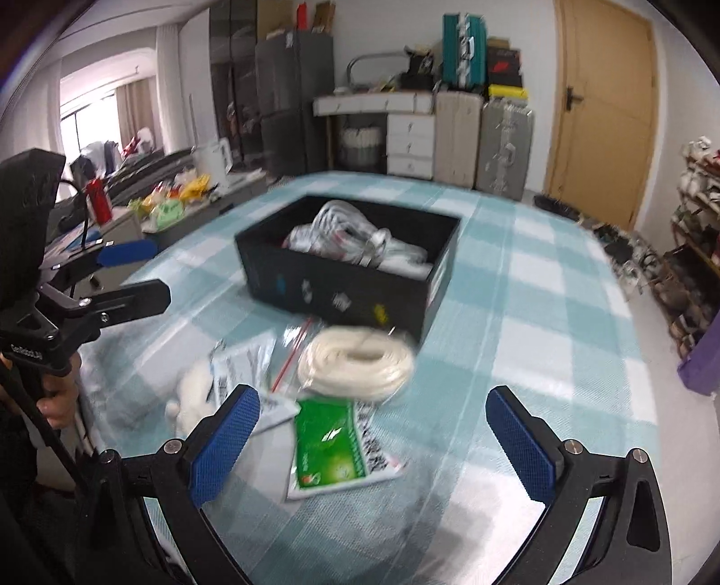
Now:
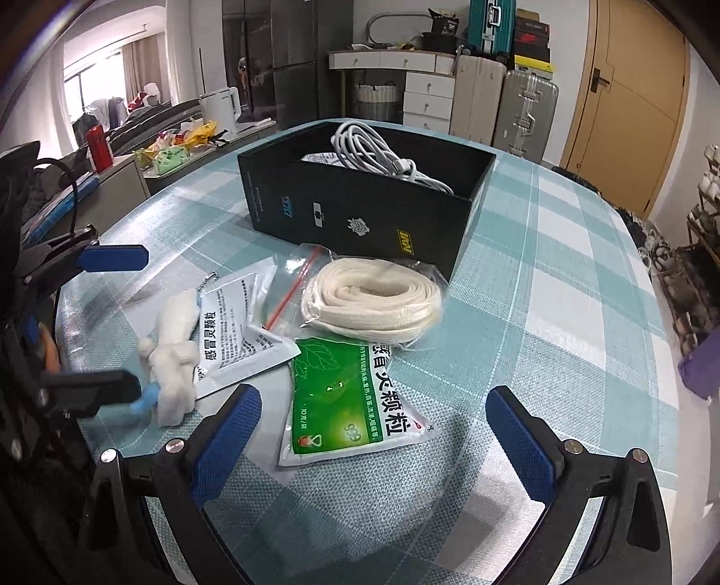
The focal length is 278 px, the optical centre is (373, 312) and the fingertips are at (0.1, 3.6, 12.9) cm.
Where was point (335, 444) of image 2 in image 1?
[330, 481]
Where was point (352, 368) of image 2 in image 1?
[341, 422]
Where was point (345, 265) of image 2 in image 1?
[333, 336]
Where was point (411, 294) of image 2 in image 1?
[385, 360]
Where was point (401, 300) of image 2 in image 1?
[377, 365]
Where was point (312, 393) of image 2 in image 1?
[311, 442]
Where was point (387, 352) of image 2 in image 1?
[369, 407]
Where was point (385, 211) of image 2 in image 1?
[363, 287]
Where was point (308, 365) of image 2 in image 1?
[307, 421]
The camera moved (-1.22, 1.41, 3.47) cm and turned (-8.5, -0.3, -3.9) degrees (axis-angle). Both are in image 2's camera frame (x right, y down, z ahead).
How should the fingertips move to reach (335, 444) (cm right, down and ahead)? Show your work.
Same point in image 1: (330, 481)
Lens distortion: too large to triangulate
Depth by eye ~ 10.7 cm
Right of the camera ~ -1.6 cm
Down from the camera ~ 5.6 cm
Offset = (right, down, depth) - fingertips = (-1.6, 5.6, 10.7) - (0.1, 3.6, 12.9) = (-1.7, 2.0, -2.2) cm
Between the fingers? maybe
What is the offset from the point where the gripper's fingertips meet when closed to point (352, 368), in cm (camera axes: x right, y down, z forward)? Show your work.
Same point in image 1: (341, 422)
Lens distortion: too large to triangulate
Depth by eye ~ 12.9 cm
Right of the camera = (x - centre x) * depth / focal length = (352 - 373) * 12.9 / 278 = -1.0 cm
Down from the camera = (y - centre y) * depth / focal length = (368 - 312) * 12.9 / 278 = 2.6 cm
Offset = (right, down, depth) - fingertips = (-1.0, 2.6, 12.9) - (0.1, 3.6, 12.9) = (-1.1, -1.0, 0.0) cm
Between the fingers? yes
